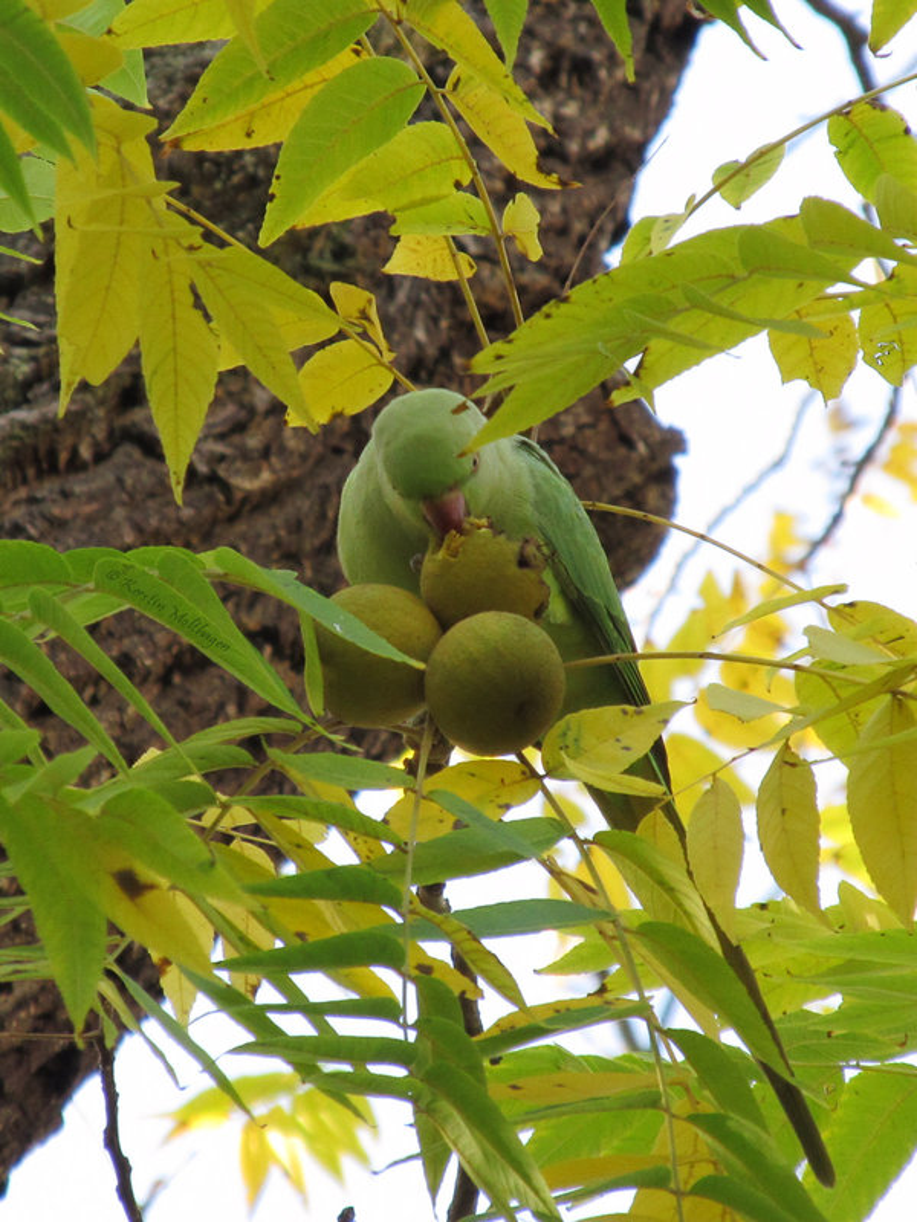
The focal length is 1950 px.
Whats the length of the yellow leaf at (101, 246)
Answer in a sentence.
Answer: At its longest, the yellow leaf at (101, 246) measures roughly 0.108 m.
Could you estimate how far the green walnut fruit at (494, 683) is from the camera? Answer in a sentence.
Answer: Relative to the camera, the green walnut fruit at (494, 683) sits at a depth of 0.672 m.
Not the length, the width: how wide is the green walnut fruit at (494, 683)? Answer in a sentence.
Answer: The breadth of the green walnut fruit at (494, 683) is about 0.050 m.
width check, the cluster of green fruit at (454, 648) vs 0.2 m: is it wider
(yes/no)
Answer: no
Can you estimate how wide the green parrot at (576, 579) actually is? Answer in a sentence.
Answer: To grasp the green parrot at (576, 579), the gripper must open about 0.108 m.
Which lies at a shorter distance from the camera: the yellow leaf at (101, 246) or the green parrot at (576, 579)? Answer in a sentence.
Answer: For the yellow leaf at (101, 246) versus the green parrot at (576, 579), closer to the camera is the yellow leaf.
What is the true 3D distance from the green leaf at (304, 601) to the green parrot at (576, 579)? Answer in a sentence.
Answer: The distance of the green leaf at (304, 601) from the green parrot at (576, 579) is about 0.323 m.
